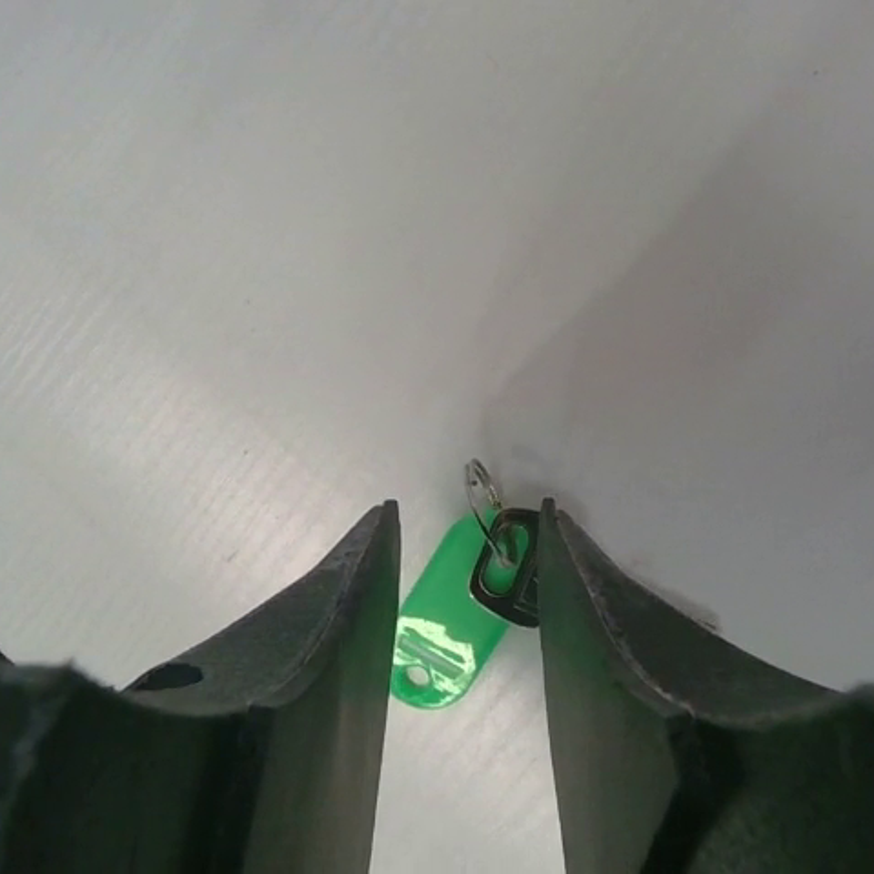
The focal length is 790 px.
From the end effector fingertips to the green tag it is 3 centimetres.
